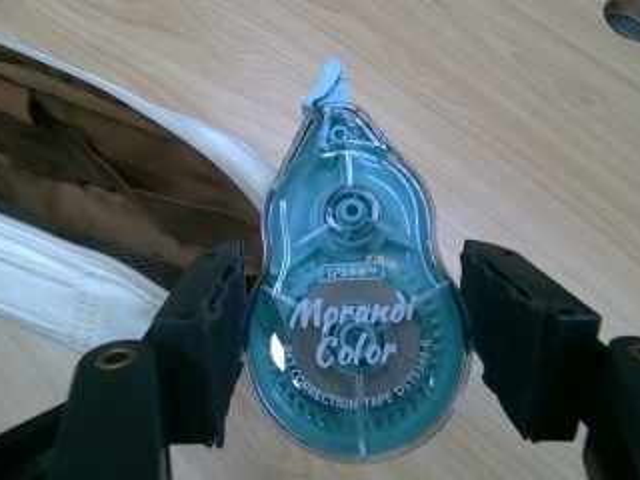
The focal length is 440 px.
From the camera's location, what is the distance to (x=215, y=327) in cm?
7.2

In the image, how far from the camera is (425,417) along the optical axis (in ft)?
0.264

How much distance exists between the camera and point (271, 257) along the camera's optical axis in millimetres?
85

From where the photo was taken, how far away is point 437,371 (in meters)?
0.081

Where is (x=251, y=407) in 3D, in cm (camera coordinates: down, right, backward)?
(8.4, -3.5, -21.8)

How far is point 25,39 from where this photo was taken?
0.302 meters

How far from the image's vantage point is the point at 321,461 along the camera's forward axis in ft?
0.688

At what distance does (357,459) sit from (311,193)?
0.050 m

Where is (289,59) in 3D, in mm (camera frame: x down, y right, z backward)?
(-127, -22, -303)

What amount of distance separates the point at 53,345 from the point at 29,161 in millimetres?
103

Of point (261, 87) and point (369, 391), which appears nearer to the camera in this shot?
point (369, 391)

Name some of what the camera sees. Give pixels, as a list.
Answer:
- pouch (13, 211)
- teal see-through correction tape (355, 271)

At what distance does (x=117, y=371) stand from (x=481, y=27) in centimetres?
34.9

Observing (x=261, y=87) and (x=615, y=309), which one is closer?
(x=615, y=309)

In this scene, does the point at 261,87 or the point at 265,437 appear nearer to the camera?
the point at 265,437

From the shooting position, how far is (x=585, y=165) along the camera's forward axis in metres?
0.281

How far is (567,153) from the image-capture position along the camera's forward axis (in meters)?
0.284

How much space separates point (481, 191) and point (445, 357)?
21.1 cm
